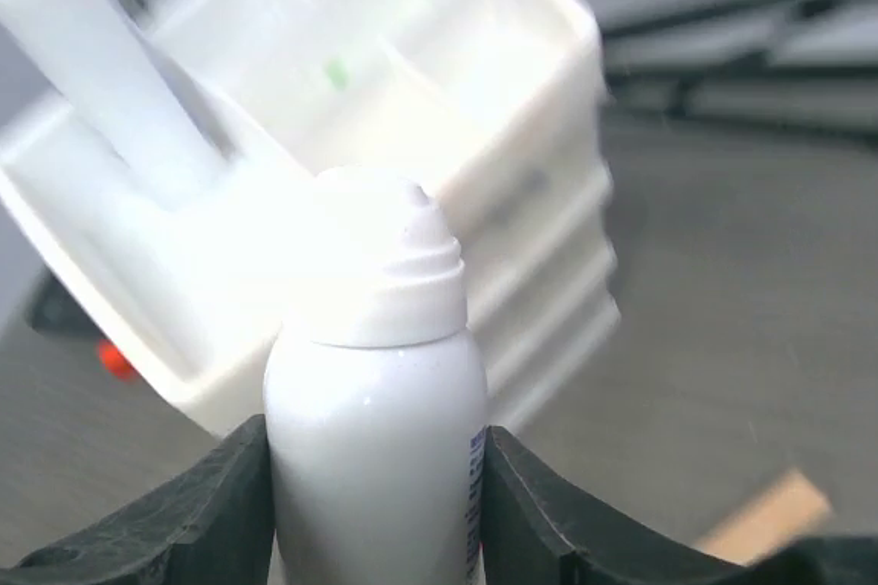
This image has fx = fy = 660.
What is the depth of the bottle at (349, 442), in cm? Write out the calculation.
Actual span ~ 3.9 cm
Opposite edges: (271, 442), (483, 442)
Apparent span = 483 - 271 = 212 px
Depth = focal length * actual span / apparent span = 660 * 3.9 / 212 = 12.1 cm
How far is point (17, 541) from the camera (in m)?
0.53
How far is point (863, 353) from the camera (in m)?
0.39
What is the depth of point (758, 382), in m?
0.41
